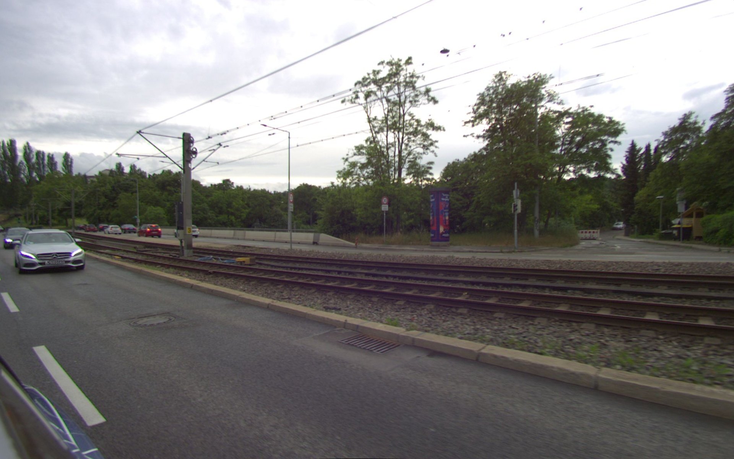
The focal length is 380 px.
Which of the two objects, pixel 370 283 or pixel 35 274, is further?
pixel 35 274

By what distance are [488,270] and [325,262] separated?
815 centimetres

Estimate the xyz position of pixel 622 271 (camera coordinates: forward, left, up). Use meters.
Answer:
(9.87, -6.76, -1.08)

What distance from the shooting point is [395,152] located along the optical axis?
35.7 m

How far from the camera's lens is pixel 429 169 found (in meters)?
38.2

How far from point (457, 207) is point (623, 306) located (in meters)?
28.9

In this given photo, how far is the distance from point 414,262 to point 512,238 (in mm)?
18801

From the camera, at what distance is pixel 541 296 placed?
7462 mm

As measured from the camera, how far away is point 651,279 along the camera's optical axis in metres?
8.33

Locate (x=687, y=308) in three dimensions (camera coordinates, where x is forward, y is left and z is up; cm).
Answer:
(605, -517, -123)

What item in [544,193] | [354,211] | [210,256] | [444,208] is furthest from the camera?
[354,211]

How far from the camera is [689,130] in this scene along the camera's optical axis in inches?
1362

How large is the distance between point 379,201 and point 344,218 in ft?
11.2

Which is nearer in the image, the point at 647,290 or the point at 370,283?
the point at 647,290

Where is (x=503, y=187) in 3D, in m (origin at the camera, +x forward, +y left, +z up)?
(30.22, -11.28, 3.09)

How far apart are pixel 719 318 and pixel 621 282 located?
3033 millimetres

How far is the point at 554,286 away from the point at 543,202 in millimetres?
25219

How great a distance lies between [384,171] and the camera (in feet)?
104

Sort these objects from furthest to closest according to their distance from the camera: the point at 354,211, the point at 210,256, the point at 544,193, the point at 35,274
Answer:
the point at 354,211, the point at 544,193, the point at 210,256, the point at 35,274

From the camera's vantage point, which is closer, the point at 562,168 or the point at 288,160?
the point at 562,168

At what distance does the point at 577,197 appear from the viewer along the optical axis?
35224 millimetres

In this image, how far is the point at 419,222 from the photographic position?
123 feet

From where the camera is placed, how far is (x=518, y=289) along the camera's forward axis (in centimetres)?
840
